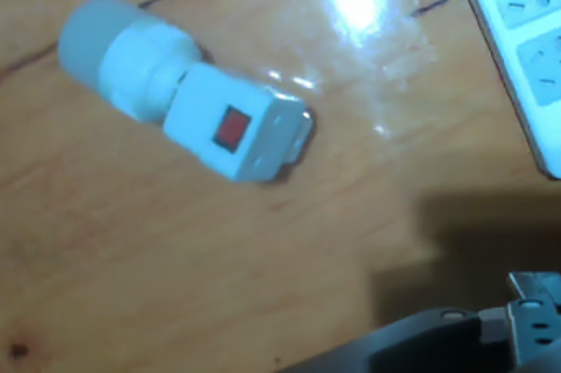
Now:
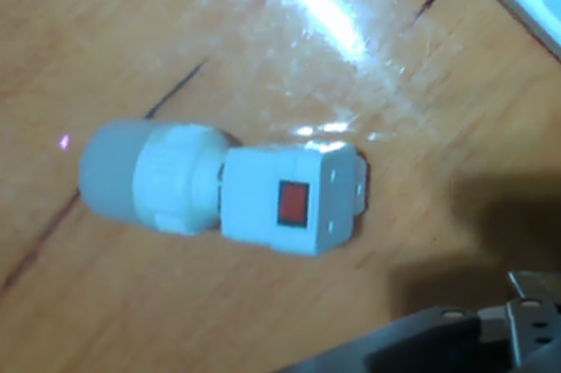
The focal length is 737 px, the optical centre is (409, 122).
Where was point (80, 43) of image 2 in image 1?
out of view
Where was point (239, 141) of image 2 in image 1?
[212, 59]
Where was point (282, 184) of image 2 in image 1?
[229, 108]
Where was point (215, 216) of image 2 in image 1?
[162, 113]
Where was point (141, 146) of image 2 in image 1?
[124, 28]
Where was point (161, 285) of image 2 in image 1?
[95, 153]
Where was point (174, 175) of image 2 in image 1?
[141, 64]
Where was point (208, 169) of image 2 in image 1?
[172, 71]
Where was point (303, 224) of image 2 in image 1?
[232, 150]
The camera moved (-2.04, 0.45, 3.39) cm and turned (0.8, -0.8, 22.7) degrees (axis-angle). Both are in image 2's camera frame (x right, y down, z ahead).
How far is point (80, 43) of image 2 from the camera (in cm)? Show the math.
Same point in image 1: out of view, so can't triangulate
Depth ≈ 36.7 cm
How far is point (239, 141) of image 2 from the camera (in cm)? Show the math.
Same point in image 1: (212, 59)
Lens distortion: small
With the camera's turn undone = (212, 59) rotated by (-0.8, 0.8, -22.7) degrees = (216, 148)
Parallax in x = 216 - 239 = -23 px
Pixels from centre = 216 - 409 = -193 px
Depth = (focal length × move right - pixels from centre × move ahead) / parallax = (737 × (-2.04) - (-193) × 3.39) / (-23) = (-1503.48 - (-654.27)) / (-23) = -849.21 / (-23) = 36.9 cm
